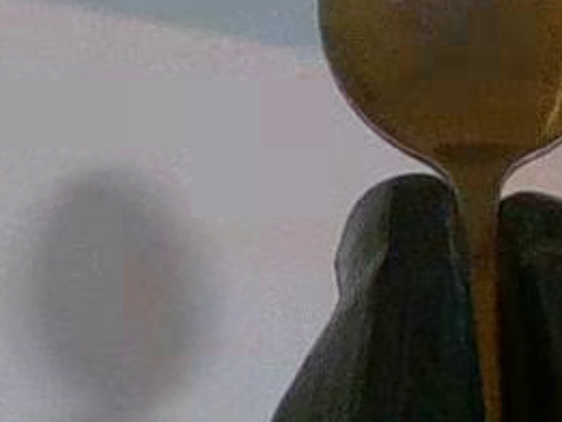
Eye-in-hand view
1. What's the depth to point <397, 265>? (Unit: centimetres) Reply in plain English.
The camera is separated from point <397, 265> by 7.5cm.
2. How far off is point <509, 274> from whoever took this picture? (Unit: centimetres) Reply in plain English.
The distance between the lens and point <509, 274> is 7.9cm.
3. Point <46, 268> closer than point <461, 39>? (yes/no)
No.
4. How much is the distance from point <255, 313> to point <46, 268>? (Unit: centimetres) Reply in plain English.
The distance from point <255, 313> to point <46, 268> is 4.8cm.
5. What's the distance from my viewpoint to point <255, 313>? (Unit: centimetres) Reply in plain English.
The depth of point <255, 313> is 18.0cm.
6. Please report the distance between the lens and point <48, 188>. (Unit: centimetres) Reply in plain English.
The photo places point <48, 188> at a depth of 21.3cm.
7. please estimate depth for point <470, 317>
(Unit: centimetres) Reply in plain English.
The camera is separated from point <470, 317> by 7.1cm.
